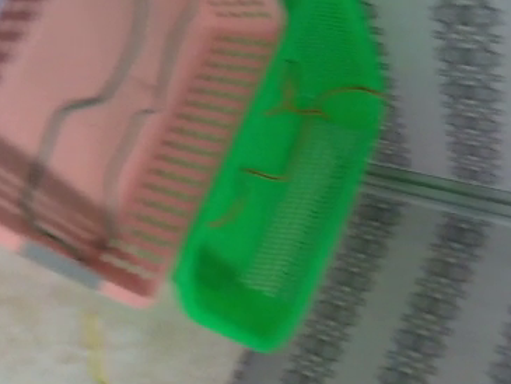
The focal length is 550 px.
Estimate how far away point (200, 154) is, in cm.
49.0
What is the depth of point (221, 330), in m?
0.534
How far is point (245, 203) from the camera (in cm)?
68.0
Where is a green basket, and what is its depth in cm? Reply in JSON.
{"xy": [269, 278], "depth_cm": 68.8}
